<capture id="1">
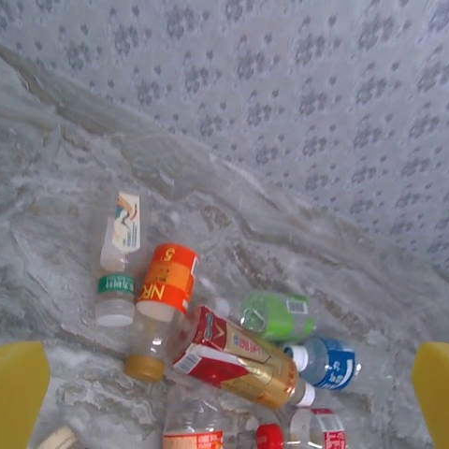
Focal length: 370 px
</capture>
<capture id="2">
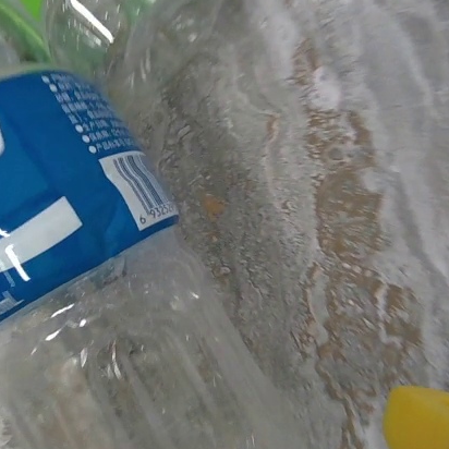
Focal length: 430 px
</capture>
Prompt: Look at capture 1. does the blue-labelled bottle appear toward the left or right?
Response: right

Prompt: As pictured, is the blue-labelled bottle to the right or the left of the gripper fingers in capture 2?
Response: left

